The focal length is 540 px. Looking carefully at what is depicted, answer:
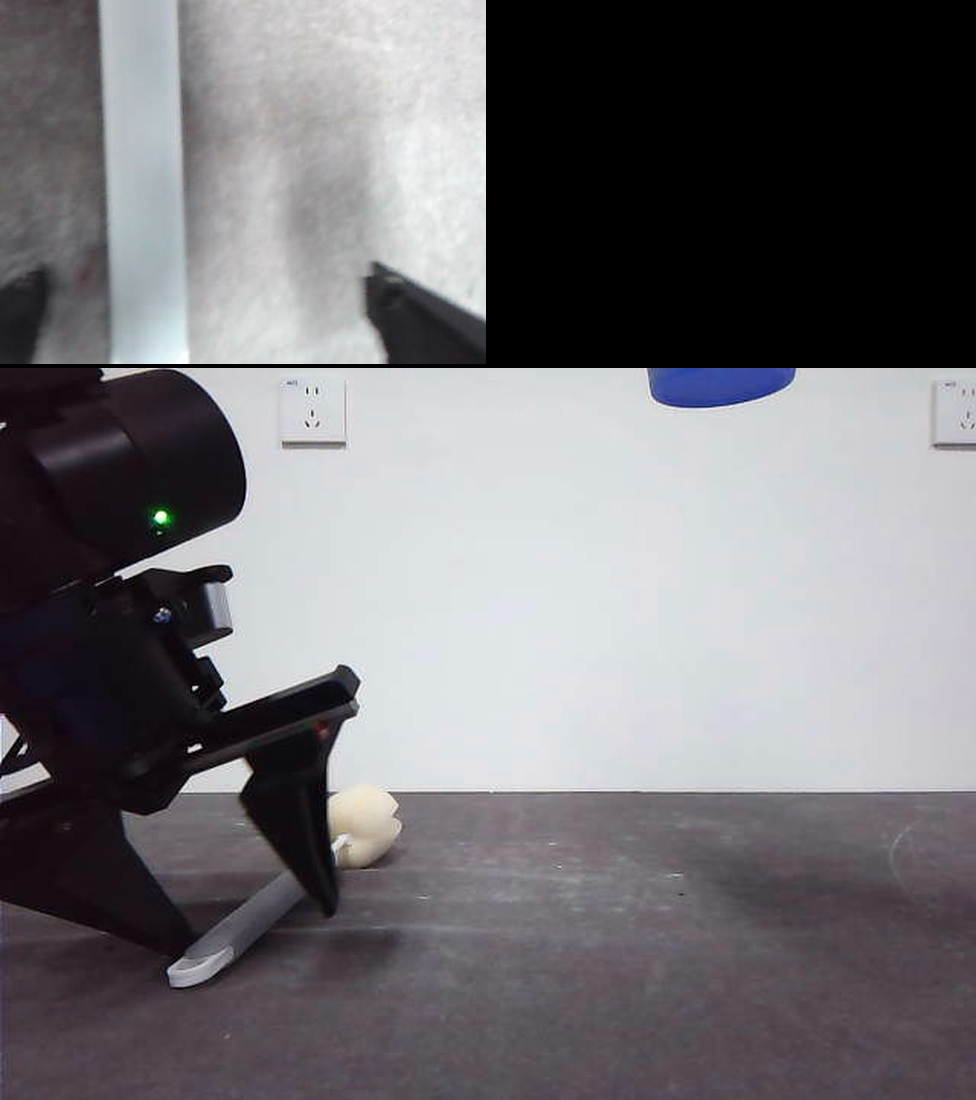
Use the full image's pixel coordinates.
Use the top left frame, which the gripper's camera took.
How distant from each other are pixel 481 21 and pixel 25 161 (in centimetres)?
15.7

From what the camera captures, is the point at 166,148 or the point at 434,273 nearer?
the point at 166,148

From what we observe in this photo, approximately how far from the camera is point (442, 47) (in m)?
0.19

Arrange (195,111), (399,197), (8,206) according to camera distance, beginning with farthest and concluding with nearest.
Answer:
1. (399,197)
2. (195,111)
3. (8,206)

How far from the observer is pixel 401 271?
0.17 m

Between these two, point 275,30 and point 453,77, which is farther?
point 453,77

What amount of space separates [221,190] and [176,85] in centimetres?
3.2

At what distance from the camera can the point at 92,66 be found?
5.53 inches

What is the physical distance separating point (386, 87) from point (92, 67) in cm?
9.2

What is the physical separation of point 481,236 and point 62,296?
13.4 cm

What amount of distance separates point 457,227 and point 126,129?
114mm

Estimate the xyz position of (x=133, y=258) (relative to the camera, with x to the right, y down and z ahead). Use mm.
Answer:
(-27, 19, 134)

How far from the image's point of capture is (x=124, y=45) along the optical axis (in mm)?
134

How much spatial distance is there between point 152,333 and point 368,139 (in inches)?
3.46

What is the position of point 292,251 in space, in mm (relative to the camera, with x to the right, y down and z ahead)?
(14, 20, 159)

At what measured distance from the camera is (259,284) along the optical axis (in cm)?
15.4

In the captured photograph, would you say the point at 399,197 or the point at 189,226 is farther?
the point at 399,197

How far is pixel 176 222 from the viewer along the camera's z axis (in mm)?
139

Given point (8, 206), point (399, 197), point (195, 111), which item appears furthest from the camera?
point (399, 197)

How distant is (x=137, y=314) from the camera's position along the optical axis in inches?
5.32

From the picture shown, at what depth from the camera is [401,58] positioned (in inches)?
7.05

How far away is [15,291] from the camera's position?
0.367 feet

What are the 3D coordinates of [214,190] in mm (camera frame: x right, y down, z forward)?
(-8, 2, 151)
